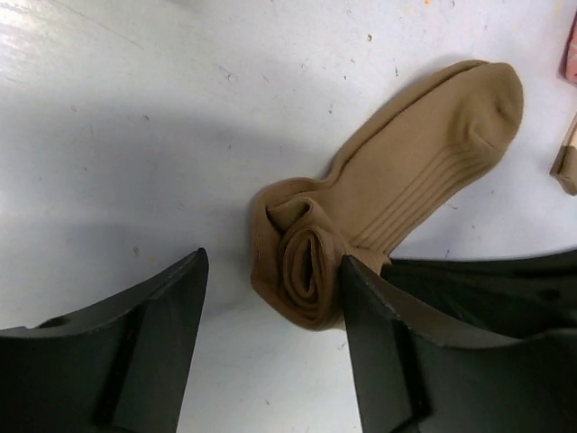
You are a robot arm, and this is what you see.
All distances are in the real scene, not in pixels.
Query: What's the spatial distance between pixel x=251, y=419 and pixel x=306, y=339?
Result: About 55 mm
Query: Estimate the camera's range to pixel x=571, y=253.
Result: About 156 mm
Query: Straight-line distance, pixel x=399, y=24 to pixel x=444, y=414?
Result: About 178 mm
Query: Out of pixel x=331, y=119 and pixel x=516, y=172, which one is the farther away?
Result: Pixel x=516, y=172
